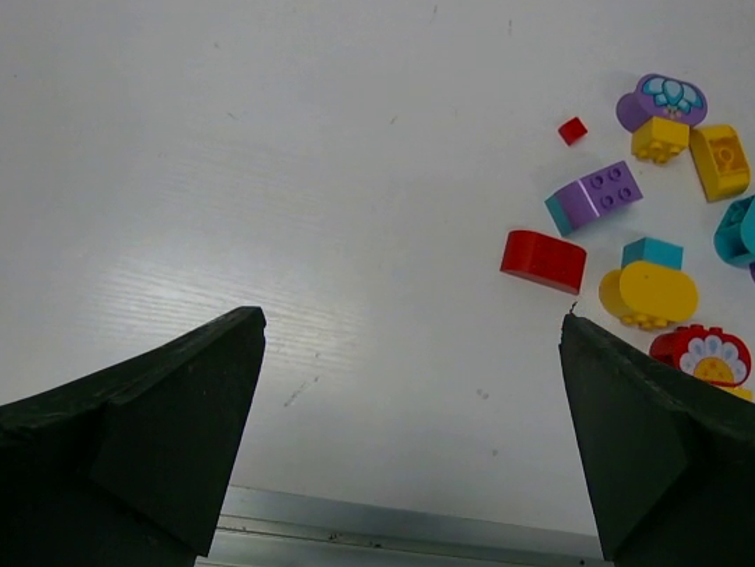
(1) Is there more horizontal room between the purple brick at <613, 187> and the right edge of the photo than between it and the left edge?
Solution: No
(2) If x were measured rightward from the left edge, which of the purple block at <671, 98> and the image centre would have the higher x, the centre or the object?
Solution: The object
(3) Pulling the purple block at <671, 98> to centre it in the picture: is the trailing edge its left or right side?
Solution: Right
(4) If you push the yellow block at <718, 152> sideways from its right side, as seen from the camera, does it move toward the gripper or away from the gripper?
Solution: Toward the gripper
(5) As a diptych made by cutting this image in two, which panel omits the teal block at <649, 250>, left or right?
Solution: Left
